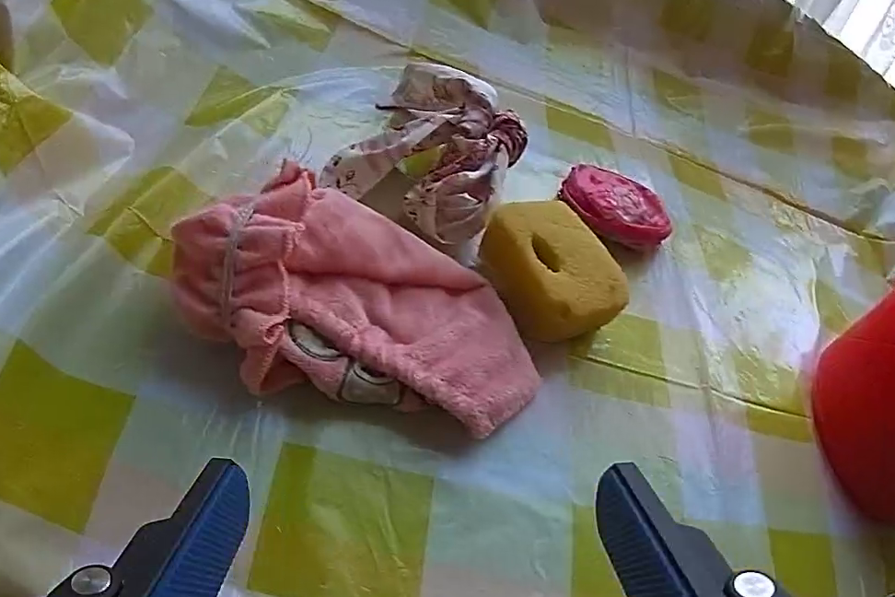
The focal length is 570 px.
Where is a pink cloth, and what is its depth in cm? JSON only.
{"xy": [357, 298], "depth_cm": 21.8}
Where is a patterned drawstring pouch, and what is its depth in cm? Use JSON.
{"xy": [466, 202], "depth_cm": 26.4}
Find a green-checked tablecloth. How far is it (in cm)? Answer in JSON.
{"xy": [339, 539], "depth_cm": 17.7}
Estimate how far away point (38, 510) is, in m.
0.148
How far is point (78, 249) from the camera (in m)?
0.204
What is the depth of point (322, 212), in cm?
21.6
